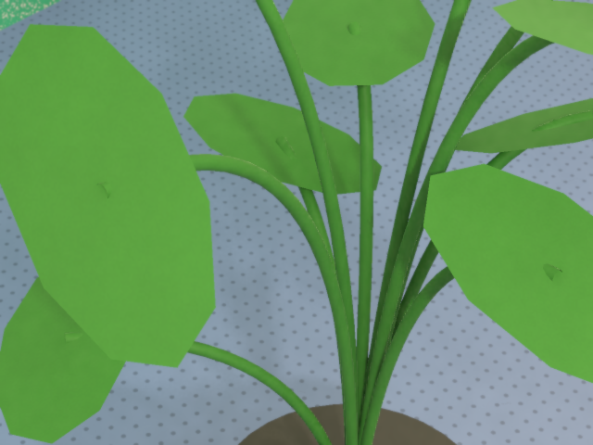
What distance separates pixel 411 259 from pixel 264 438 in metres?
0.128

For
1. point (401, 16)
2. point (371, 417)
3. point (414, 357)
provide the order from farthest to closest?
point (414, 357), point (371, 417), point (401, 16)

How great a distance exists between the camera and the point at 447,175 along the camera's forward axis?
1.102ft

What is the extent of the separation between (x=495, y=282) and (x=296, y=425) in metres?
0.180

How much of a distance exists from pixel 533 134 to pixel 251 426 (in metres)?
0.287

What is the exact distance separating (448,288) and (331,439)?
0.729ft

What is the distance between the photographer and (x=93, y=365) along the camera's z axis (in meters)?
0.371

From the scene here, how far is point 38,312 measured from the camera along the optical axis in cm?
39.8

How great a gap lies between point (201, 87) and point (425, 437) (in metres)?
0.403

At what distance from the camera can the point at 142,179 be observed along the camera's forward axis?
27.7 cm

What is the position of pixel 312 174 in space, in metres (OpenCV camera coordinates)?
(0.005, -0.016, 0.424)

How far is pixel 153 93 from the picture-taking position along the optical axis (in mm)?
276

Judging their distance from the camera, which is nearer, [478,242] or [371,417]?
[478,242]

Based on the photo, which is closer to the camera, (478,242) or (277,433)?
(478,242)

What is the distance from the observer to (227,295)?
0.677m

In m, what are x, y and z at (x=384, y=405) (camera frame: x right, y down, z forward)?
(0.042, 0.088, 0.619)

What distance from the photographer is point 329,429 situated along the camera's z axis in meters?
0.483

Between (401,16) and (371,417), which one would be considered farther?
(371,417)

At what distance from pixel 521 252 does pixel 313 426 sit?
12.1cm

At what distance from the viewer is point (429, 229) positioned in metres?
0.327

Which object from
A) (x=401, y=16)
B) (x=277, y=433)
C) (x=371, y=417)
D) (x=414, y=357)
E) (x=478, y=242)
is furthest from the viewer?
(x=414, y=357)

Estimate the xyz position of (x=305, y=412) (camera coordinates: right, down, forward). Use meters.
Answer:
(0.003, 0.061, 0.416)

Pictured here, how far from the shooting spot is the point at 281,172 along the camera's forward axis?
0.424m
